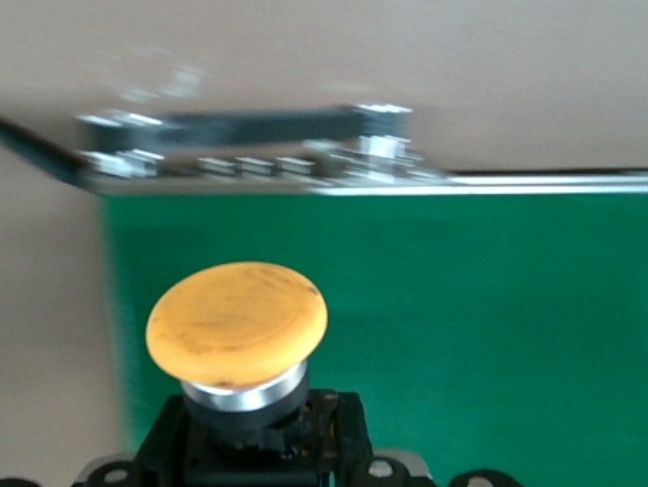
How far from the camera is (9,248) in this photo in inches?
10.60

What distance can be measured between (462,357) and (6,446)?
25.1cm

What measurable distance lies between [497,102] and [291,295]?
0.621 ft

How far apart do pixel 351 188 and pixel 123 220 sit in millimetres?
85

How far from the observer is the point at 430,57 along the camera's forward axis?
26.0cm

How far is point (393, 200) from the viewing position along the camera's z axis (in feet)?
0.69

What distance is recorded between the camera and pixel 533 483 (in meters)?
0.26

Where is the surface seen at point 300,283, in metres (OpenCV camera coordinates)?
(-0.005, 0.009, 0.128)

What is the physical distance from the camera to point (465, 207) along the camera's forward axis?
213 mm

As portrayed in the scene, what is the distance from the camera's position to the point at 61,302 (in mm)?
282

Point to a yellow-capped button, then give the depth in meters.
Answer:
[238, 322], 0.119 meters

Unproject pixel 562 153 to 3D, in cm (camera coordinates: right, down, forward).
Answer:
(11.9, -4.5, 28.5)

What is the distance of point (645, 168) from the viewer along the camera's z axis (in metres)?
0.29

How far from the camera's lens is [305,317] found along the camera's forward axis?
0.12 metres

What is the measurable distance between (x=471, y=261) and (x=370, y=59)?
10.5cm

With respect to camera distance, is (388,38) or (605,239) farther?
(388,38)

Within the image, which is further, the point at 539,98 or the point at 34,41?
the point at 539,98

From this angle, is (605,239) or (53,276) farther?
(53,276)
